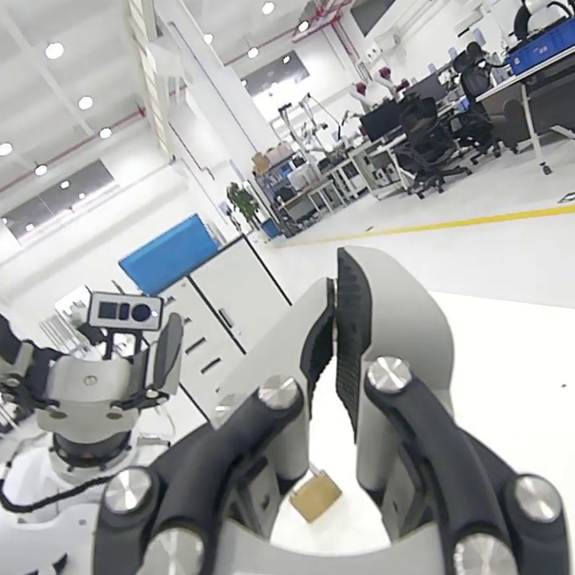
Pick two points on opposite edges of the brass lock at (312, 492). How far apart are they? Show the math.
Physical span ≈ 4.7 cm
Opposite edges: (296, 509), (329, 476)
Span in pixels = √((329 - 296)² + (509 - 476)²) = 47 px
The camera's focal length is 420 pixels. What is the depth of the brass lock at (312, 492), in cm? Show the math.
Depth = focal length · physical span / span in pixels = 420 · 4.7 / 47 = 42.0 cm
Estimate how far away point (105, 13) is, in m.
4.593
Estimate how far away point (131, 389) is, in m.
0.328
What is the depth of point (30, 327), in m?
6.388
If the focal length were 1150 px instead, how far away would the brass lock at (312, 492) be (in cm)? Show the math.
Depth = focal length · physical span / span in pixels = 1150 · 4.7 / 47 = 115.0 cm
